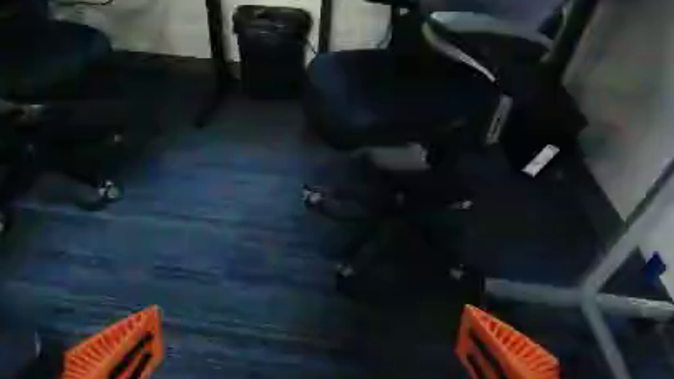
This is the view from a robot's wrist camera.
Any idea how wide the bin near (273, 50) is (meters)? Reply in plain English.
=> The width of the bin near (273, 50) is 0.330m.
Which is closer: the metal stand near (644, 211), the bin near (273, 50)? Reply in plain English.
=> In the depth comparison of the metal stand near (644, 211) and the bin near (273, 50), the closer one is the metal stand.
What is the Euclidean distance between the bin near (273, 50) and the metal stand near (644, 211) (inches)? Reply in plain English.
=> Measured point to point, the bin near (273, 50) and the metal stand near (644, 211) are 63.3in apart.
